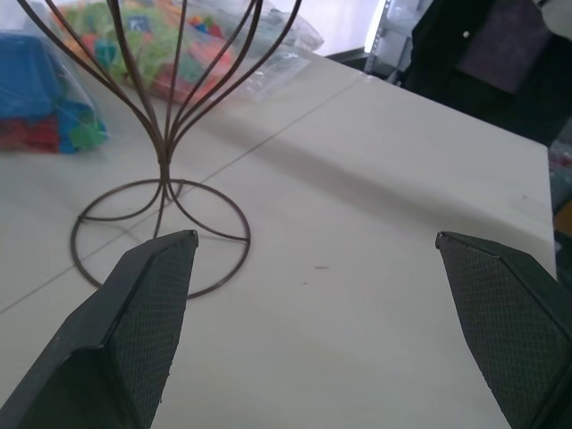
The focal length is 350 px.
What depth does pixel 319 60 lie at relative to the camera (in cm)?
79.4

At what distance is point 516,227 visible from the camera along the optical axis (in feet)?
1.460

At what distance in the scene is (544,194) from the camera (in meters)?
0.527

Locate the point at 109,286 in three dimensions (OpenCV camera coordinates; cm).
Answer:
(-3.4, 1.3, 6.7)

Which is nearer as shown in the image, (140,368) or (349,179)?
(140,368)

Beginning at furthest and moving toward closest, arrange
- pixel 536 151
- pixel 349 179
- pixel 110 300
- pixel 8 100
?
pixel 536 151, pixel 349 179, pixel 8 100, pixel 110 300

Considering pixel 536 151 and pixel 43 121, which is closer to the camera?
pixel 43 121

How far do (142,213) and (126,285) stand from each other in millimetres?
291

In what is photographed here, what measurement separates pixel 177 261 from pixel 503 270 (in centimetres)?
7.3

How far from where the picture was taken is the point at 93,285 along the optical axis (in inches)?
10.63

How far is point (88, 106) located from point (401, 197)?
1.224 feet

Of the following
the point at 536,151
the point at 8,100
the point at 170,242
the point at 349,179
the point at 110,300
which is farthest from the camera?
the point at 536,151

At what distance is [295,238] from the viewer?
0.351 meters

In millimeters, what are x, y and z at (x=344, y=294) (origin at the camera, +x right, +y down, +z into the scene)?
(51, 69, 310)

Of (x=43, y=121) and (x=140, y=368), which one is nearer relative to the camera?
(x=140, y=368)

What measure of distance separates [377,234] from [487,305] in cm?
30.7

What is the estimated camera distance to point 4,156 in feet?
1.171

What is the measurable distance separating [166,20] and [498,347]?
618 millimetres

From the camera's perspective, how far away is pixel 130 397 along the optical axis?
0.062 m

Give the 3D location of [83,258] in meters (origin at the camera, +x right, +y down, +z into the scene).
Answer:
(-0.166, 0.035, 0.286)

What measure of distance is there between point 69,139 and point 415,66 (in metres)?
0.762

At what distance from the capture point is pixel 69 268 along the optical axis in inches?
10.88

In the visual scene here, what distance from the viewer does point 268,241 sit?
0.341 m
